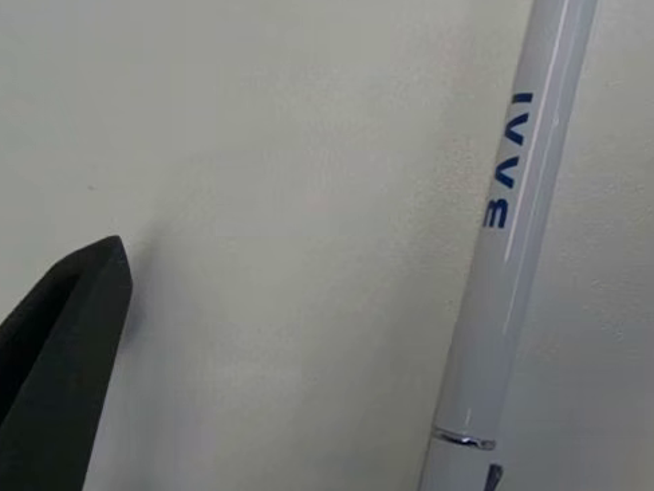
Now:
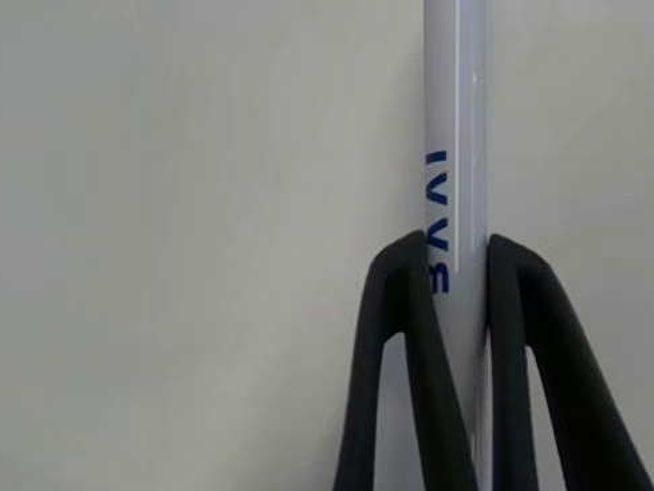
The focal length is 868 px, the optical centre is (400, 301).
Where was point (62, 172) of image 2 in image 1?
[60, 88]
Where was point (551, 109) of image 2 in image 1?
out of view
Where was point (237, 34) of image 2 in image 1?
out of view
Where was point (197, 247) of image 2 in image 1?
[222, 171]
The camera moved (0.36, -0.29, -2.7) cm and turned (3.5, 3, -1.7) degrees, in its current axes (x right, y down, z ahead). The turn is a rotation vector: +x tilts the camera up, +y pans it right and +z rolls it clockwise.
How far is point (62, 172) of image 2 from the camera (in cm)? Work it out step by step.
Same point in image 1: (60, 88)
Lens distortion: small
Corrected for the turn = (60, 88) rotated by (-3.5, -3, 1.7) degrees = (17, 129)
Shift in x = 17 − 62 = -45 px
Pixels from centre = 17 − 400 = -383 px
Depth = (focal length × move right − pixels from centre × move ahead) / shift = (868 × 0.36 − (-383) × (-2.7)) / (-45) = (312.48 − 1034.1) / (-45) = -721.62 / (-45) = 16.0 cm
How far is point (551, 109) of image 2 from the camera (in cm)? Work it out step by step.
Same point in image 1: out of view, so can't triangulate
Depth ≈ 16.5 cm
